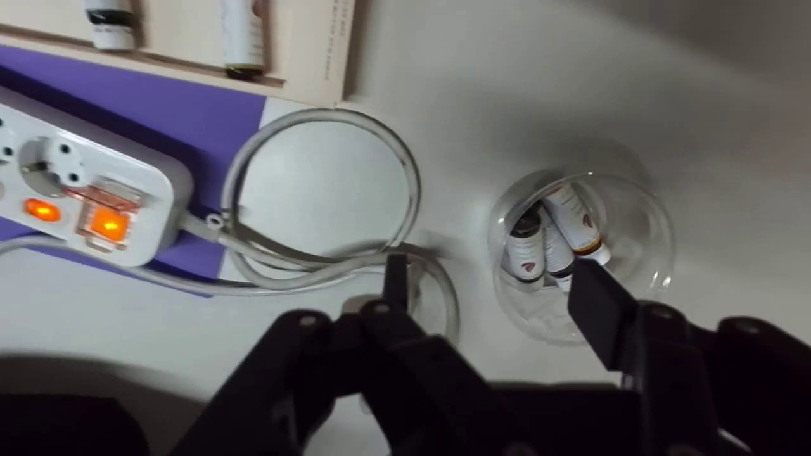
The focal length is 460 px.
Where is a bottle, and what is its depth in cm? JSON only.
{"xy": [243, 37], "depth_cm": 29.0}
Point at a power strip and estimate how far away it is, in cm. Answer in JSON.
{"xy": [97, 190], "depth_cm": 30.1}
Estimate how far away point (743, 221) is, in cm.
37.5
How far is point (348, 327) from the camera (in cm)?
12.3
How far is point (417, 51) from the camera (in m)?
0.323
